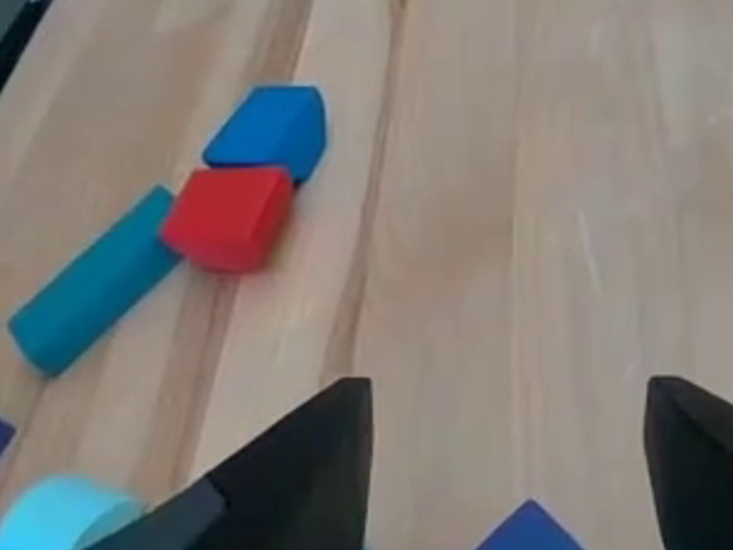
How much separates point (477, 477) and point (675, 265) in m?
0.077

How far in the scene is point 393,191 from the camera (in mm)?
267

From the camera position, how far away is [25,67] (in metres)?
0.432

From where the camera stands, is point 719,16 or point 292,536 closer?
point 292,536

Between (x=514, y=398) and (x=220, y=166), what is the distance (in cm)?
13.6

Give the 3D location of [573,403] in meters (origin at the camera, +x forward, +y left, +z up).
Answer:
(0.198, -0.053, -0.032)

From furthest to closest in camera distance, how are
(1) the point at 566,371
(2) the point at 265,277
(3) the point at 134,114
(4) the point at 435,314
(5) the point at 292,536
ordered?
(3) the point at 134,114 > (2) the point at 265,277 > (4) the point at 435,314 > (1) the point at 566,371 > (5) the point at 292,536

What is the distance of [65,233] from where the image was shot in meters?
0.331

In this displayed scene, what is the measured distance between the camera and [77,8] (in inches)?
17.69

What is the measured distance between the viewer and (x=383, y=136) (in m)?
0.285

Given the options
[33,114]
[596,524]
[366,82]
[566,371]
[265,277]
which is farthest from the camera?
[33,114]

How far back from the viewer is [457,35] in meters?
0.301

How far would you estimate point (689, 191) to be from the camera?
0.715 feet

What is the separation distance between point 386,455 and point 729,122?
138 millimetres

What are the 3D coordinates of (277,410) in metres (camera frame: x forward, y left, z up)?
(0.236, 0.025, -0.039)

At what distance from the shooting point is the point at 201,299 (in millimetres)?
276

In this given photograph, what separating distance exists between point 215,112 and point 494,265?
0.519 feet

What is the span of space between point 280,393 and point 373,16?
171 mm

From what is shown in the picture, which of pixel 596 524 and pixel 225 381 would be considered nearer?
pixel 596 524

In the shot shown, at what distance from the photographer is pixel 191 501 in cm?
7.1

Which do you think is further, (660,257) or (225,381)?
(225,381)

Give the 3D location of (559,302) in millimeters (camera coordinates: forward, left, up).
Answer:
(216, -53, -7)

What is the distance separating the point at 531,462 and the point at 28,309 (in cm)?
18.5
